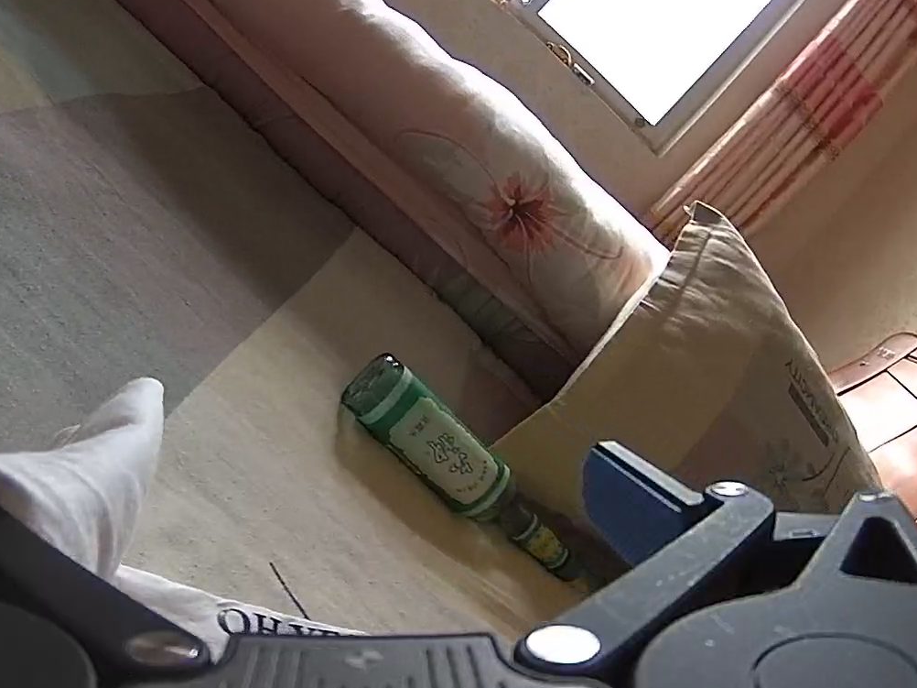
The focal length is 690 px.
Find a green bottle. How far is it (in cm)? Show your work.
Location: (403, 414)
Opposite edges: (443, 501), (491, 452)
Size in pixels = √((491 − 443)² + (501 − 452)²) = 69 px
Actual size ≈ 4.9 cm
Distance from the camera = focal length × actual size / size in pixels = 690 × 4.9 / 69 = 49.0 cm
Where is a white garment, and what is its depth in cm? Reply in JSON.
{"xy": [92, 518], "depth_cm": 11.1}
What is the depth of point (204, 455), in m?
0.342
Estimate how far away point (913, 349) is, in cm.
132.6
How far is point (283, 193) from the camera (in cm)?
68.5
